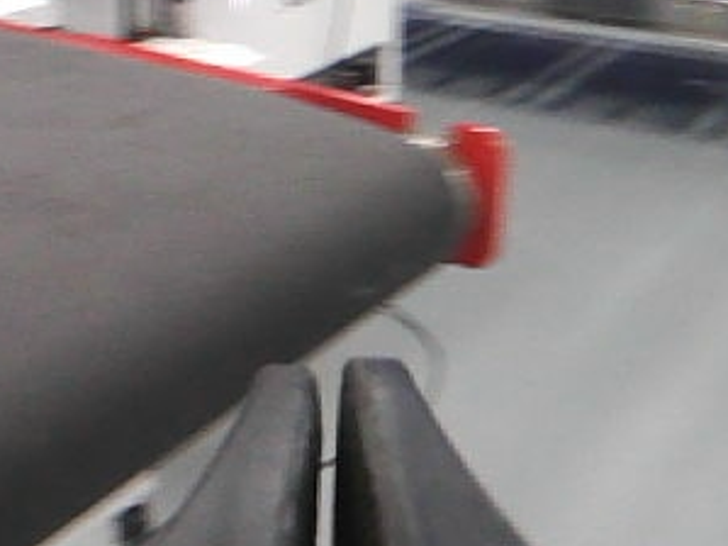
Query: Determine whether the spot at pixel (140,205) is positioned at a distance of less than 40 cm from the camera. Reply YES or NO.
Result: NO
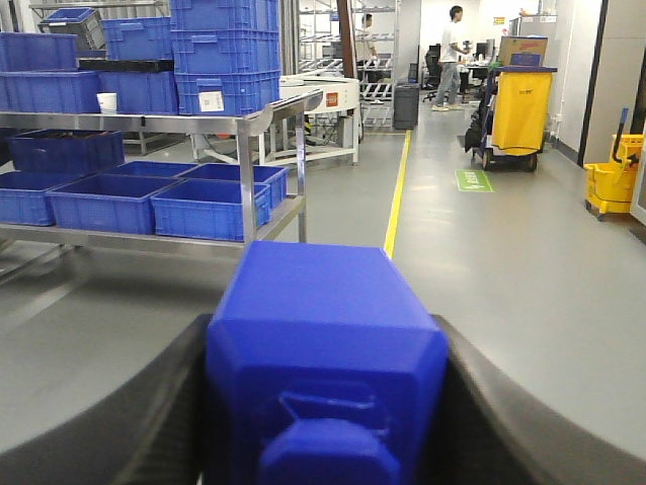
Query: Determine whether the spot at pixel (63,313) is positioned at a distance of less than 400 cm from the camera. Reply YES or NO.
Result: YES
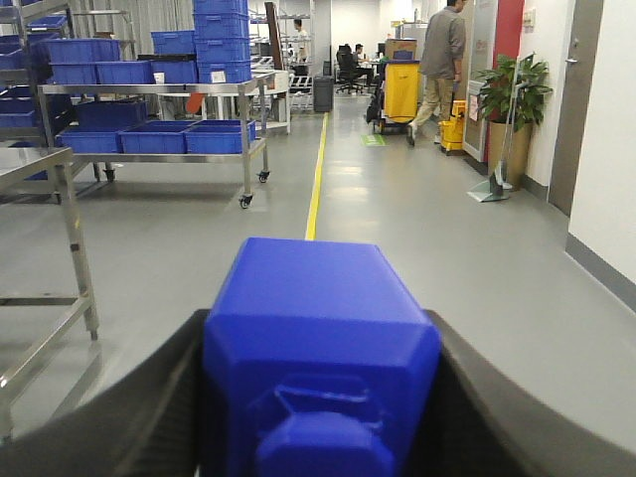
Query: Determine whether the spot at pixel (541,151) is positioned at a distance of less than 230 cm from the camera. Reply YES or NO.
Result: NO
